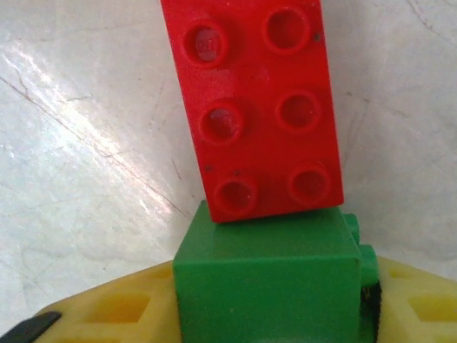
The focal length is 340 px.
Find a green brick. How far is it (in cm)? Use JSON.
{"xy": [265, 267], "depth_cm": 6.8}
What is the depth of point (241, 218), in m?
0.078
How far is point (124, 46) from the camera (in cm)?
8.8
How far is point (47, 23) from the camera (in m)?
0.086
